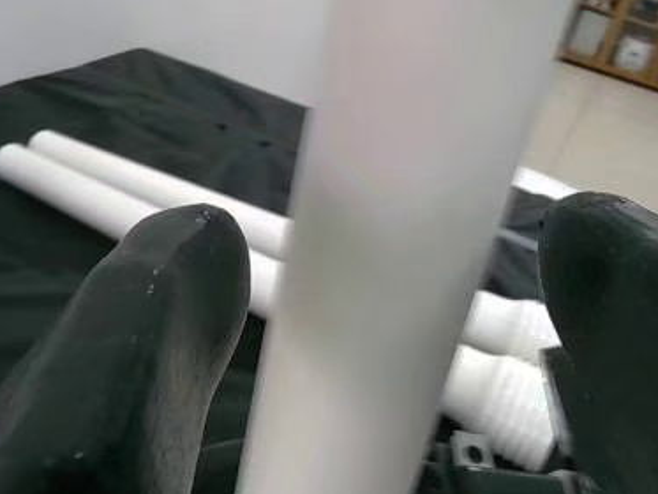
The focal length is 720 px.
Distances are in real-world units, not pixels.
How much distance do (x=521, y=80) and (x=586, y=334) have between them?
0.033m

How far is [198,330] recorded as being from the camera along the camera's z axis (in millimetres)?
78

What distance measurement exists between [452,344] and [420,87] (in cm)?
4.1

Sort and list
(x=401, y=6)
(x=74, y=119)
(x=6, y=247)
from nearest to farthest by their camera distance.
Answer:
(x=401, y=6)
(x=6, y=247)
(x=74, y=119)

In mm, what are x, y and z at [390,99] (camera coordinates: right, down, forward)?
(8, -19, 91)

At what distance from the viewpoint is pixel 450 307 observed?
10.3 centimetres

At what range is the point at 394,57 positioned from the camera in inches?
3.53

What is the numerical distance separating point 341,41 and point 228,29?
76.8 cm

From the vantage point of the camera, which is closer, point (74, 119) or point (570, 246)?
point (570, 246)

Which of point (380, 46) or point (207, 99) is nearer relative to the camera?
point (380, 46)

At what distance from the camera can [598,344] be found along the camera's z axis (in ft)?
0.284

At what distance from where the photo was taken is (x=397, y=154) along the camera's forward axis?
92 mm

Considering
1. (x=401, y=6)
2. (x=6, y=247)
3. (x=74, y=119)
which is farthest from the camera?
(x=74, y=119)

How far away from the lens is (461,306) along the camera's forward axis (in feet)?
0.344

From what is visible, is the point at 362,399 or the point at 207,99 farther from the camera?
the point at 207,99

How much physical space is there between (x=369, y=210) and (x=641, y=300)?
3.6cm

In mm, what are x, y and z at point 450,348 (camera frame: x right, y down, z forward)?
(18, 15, 108)

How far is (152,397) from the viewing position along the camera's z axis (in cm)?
6.3

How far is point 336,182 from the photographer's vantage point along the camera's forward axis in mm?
99

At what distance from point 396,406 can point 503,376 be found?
300mm

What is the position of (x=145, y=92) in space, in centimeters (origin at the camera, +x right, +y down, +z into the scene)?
(-19.0, -16.0, 71.9)

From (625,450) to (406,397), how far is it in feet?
0.112

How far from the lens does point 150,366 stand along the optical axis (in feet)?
0.208
